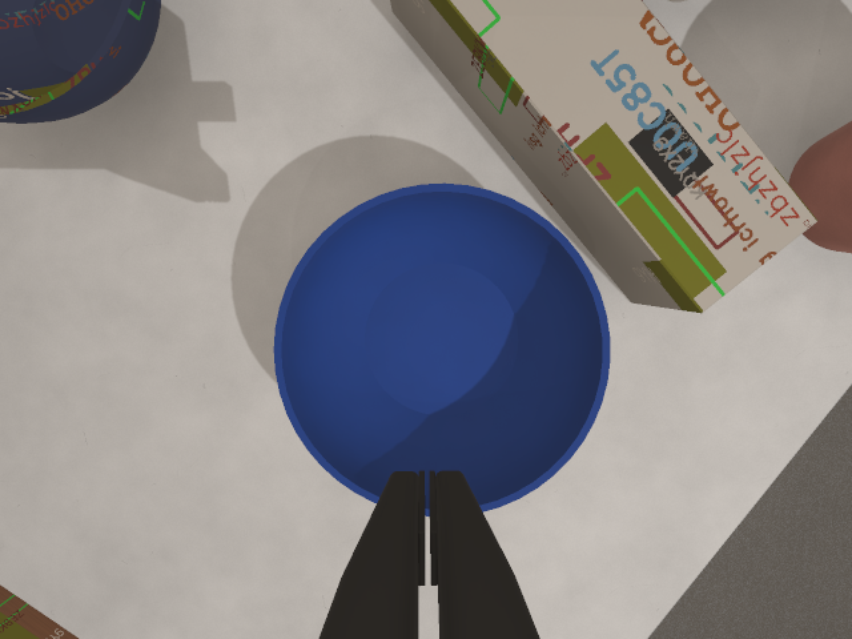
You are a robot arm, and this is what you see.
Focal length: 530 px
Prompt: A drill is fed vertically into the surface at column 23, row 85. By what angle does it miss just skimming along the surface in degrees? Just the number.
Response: 44

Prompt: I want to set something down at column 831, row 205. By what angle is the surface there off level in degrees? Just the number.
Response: 82

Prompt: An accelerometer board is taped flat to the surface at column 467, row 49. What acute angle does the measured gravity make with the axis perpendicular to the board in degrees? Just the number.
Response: 90

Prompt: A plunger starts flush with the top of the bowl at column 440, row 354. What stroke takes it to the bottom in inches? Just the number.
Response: 2.1

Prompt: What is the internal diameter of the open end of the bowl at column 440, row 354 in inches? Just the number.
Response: 5.7

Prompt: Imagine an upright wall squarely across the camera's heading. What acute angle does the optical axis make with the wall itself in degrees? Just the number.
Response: 5

